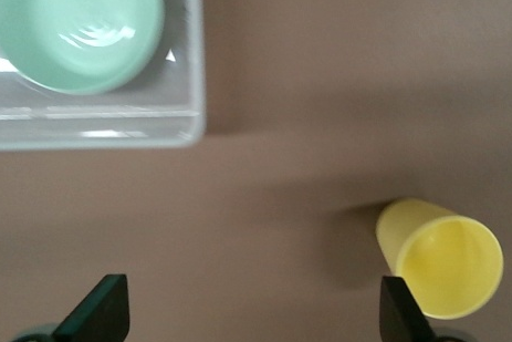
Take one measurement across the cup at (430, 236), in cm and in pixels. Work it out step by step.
Real size ~ 9.9 cm
Opposite edges: (401, 199), (482, 304)
Apparent size = sqrt((482 - 401)**2 + (304 - 199)**2) = 133 px
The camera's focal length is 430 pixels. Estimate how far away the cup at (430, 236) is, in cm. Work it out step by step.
Distance from the camera = focal length * real size / apparent size = 430 * 9.9 / 133 = 32.0 cm
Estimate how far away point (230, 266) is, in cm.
37.3
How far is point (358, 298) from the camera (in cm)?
38.8
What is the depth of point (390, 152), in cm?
37.1
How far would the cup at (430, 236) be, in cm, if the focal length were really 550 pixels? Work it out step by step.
Distance from the camera = focal length * real size / apparent size = 550 * 9.9 / 133 = 40.9 cm
